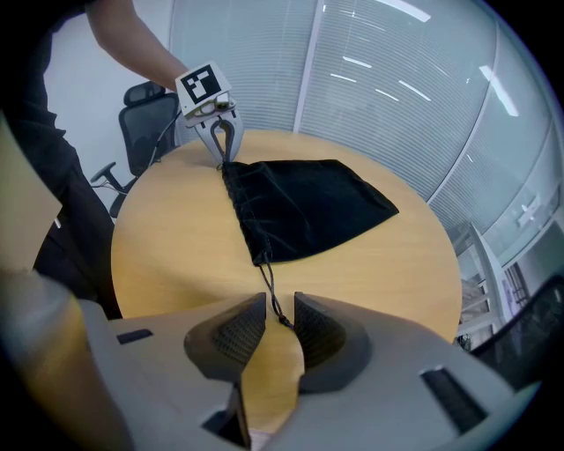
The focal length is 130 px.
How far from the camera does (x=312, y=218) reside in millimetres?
190

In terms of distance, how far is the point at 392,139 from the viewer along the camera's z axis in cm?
55.7

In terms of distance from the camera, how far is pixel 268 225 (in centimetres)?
16.4

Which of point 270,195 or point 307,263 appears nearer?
point 307,263

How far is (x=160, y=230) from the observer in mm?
144

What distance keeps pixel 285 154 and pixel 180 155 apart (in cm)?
31.6

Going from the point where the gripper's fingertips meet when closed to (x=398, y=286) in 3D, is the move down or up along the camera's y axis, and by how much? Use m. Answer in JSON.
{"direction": "down", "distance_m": 0.029}

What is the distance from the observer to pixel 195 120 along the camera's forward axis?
7.25 inches

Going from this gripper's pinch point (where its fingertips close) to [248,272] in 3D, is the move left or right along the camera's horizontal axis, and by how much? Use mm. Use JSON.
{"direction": "left", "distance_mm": 27}

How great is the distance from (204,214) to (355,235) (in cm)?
22.4

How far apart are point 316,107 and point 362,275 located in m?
0.865

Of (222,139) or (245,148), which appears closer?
(245,148)

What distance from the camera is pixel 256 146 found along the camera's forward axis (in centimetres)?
39.4

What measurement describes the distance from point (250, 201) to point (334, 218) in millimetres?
130

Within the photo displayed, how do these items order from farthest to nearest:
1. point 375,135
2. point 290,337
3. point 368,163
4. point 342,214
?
point 375,135 → point 368,163 → point 342,214 → point 290,337

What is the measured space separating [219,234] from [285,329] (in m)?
0.128

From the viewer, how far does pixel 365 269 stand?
154 millimetres

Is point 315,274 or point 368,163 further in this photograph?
point 368,163

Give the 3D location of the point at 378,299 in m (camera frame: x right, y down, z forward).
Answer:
(0.117, 0.086, 0.128)

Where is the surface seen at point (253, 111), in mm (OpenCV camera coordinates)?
(-176, -746, 677)

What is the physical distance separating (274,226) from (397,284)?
0.628ft

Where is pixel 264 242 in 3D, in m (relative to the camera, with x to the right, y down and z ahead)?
(-0.018, 0.016, 0.145)

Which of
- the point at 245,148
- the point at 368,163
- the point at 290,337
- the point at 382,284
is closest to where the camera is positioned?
the point at 290,337

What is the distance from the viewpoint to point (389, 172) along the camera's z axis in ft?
1.717

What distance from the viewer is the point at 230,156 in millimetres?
254

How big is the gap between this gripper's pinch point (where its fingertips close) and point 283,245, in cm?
5.5

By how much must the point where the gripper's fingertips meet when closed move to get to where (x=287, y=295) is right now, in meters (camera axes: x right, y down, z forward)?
(0.014, 0.013, 0.016)
